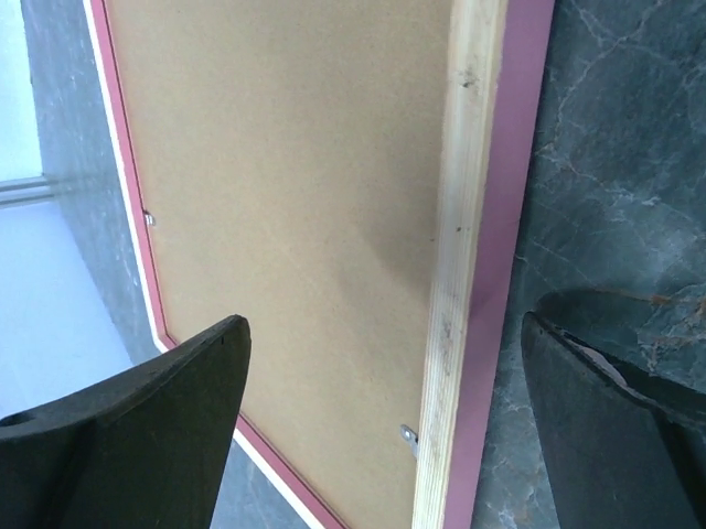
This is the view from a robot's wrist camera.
Query: Looking at this frame, should the TCP go left to align with the brown board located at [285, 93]?
Result: Yes
Query: Along the gripper's pointing direction, how far is the fingertip plane from the brown board in inches? No need to be exact. Just the number.
Result: 4
